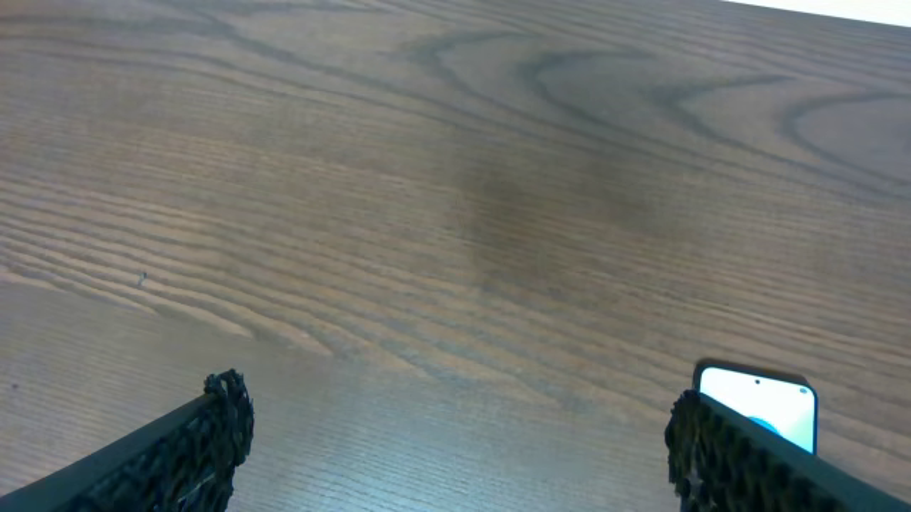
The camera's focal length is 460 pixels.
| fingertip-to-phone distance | 292 mm. |
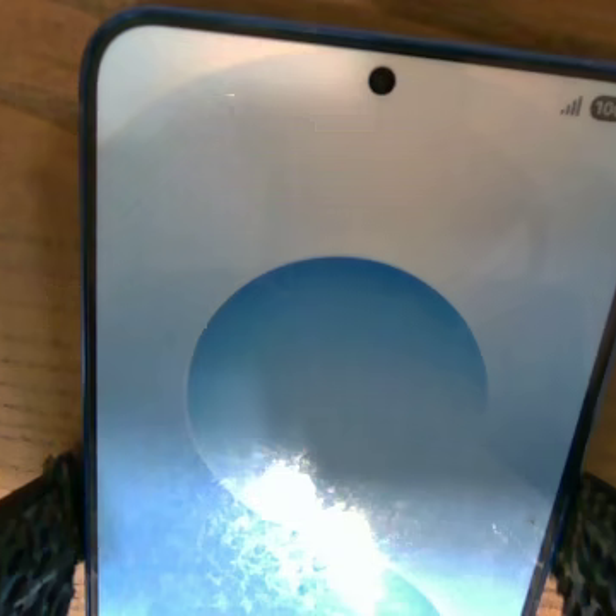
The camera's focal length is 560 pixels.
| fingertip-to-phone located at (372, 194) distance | 53 mm. |
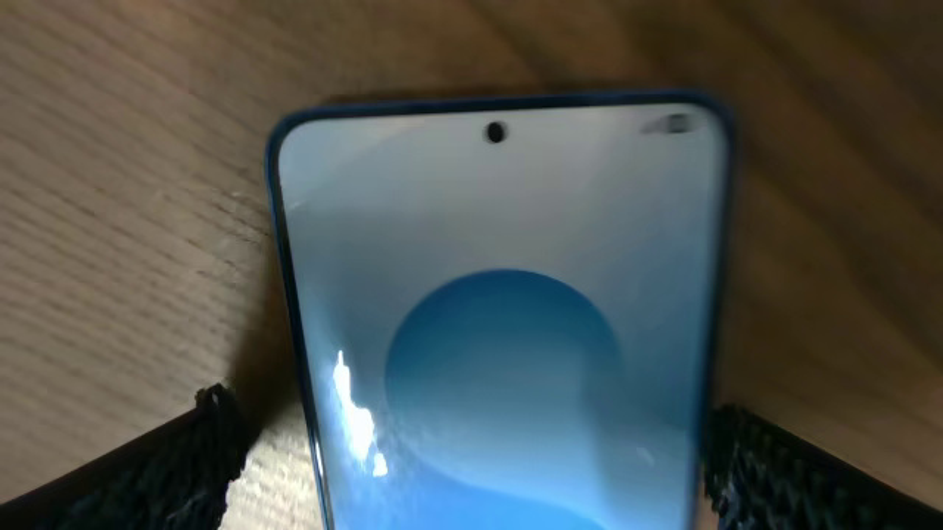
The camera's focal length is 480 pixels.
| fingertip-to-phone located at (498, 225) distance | 42 mm. |
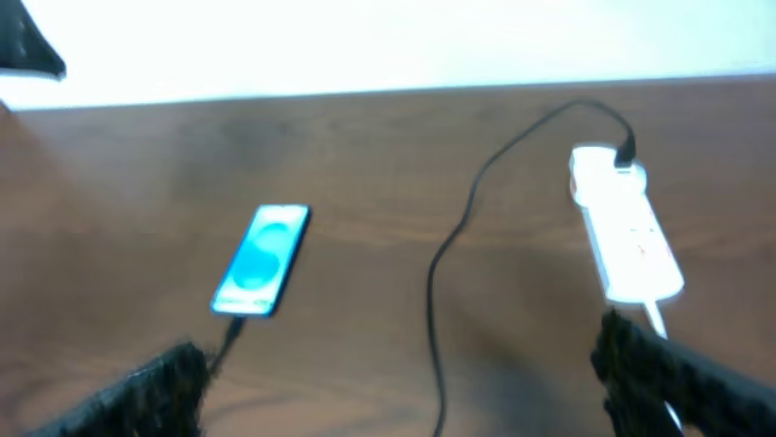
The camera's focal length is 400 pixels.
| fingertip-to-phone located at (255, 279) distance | 373 mm. |
